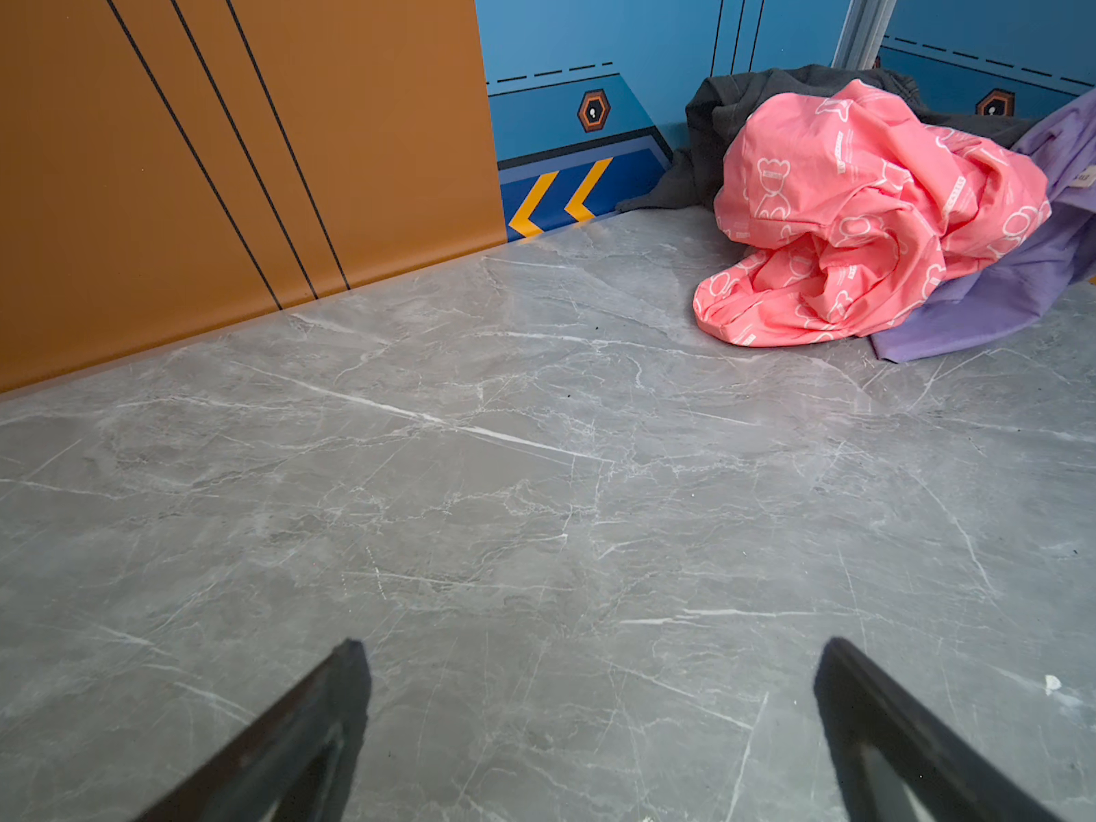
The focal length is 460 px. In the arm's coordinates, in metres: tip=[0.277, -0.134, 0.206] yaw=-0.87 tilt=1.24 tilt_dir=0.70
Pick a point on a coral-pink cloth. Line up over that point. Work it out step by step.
Coral-pink cloth: pixel (875, 203)
Where the gripper would land: (591, 797)
Error right in the image ≈ 0.229 m
Error up in the image ≈ 0.333 m
Image right, in the arm's axes = (cos(yaw), sin(yaw)) = (cos(-0.87), sin(-0.87)) = (0.645, -0.764)
Image up, in the arm's axes = (-sin(yaw), cos(yaw)) = (0.764, 0.645)
Move = error right × image right + error up × image up = 0.229 × (0.645, -0.764) + 0.333 × (0.764, 0.645) = (0.402, 0.040) m
Goal = tip + move = (0.277, -0.134) + (0.402, 0.040) = (0.679, -0.094) m
Length of the move = √(0.402² + 0.040²) = 0.404 m
Lined up before the move (within 0.02 m)? 0.404 ≥ 0.02, so no
